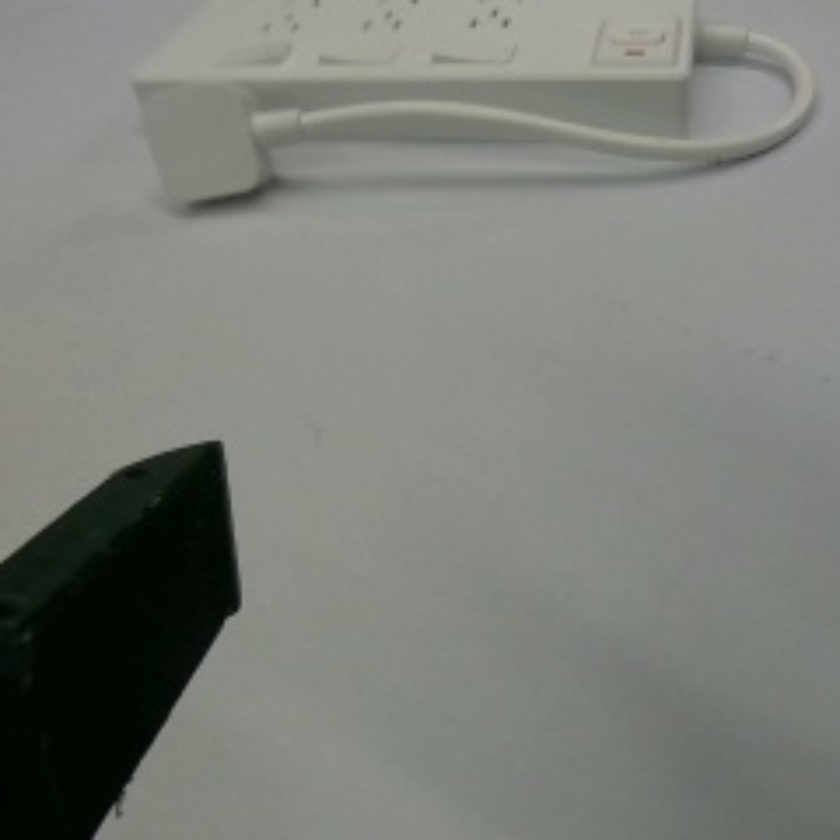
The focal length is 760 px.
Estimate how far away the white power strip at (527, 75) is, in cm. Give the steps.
Physical size ≈ 23.3 cm
Opposite edges: (143, 106), (792, 54)
Apparent size = √((792 − 143)² + (106 − 54)²) = 651 px
Distance from the camera = focal length × physical size / apparent size = 760 × 23.3 / 651 = 27.2 cm
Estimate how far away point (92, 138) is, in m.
0.314
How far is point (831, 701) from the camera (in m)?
0.139
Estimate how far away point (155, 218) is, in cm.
26.8
